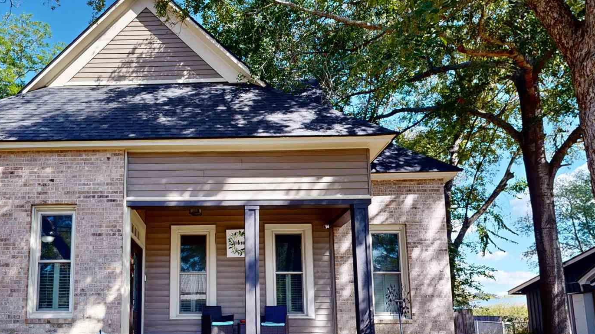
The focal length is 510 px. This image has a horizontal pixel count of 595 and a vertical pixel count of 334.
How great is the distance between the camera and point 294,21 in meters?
14.1

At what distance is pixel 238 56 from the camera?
14.1m

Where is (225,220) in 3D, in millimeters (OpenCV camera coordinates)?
(-1696, 1230, 11323)

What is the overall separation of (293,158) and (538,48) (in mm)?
7103

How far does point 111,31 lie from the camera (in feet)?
38.3

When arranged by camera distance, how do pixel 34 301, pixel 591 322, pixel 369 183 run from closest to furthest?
1. pixel 34 301
2. pixel 369 183
3. pixel 591 322

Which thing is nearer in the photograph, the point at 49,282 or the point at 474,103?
the point at 49,282

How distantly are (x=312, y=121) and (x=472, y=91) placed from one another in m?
7.39

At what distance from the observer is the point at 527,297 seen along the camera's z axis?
28.1 meters

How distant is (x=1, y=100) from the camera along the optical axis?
10538 mm

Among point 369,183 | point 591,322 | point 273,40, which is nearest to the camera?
point 369,183

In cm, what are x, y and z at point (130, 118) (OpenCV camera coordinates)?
(-332, -96, 975)

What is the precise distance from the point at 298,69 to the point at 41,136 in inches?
292

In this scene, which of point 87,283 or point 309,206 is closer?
point 87,283

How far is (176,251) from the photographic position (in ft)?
36.1

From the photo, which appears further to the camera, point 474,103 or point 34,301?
point 474,103

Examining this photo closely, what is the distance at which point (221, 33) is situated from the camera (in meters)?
16.3

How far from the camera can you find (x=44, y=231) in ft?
28.0

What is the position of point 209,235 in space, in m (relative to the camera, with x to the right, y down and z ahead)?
(-2.04, 1.55, 11.26)

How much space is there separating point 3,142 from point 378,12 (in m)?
8.90

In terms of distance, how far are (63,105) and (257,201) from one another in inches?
184

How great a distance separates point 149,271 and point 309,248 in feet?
11.8

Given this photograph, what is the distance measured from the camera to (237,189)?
9.41m
